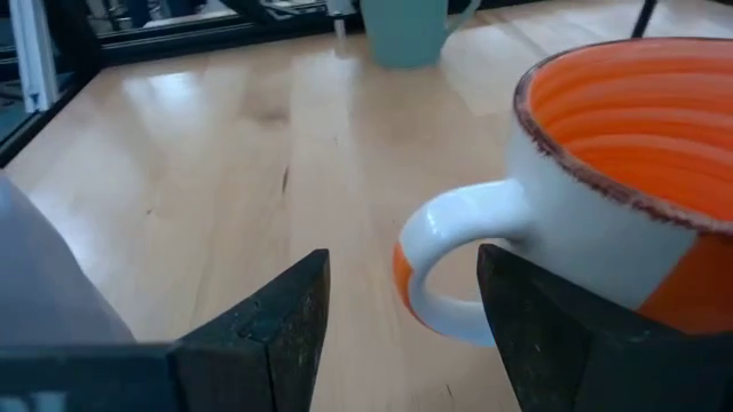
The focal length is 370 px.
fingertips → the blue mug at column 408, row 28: 11.0 inches.
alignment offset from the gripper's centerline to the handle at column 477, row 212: Right by 0.6 inches, up by 1.0 inches.
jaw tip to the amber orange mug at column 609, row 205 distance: 2.3 inches.
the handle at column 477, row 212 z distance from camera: 3.3 inches.
